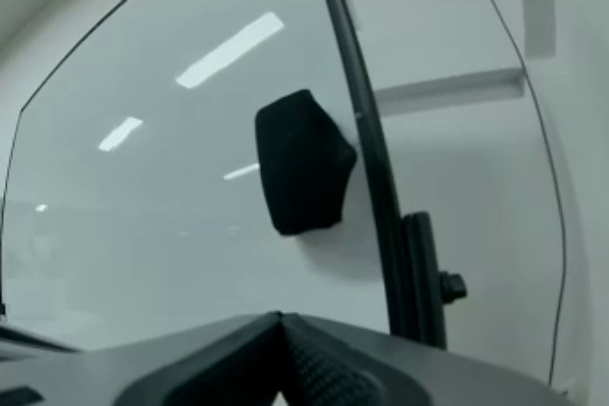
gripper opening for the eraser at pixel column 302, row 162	74 millimetres
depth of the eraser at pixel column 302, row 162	191 millimetres
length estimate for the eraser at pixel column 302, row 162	108 millimetres
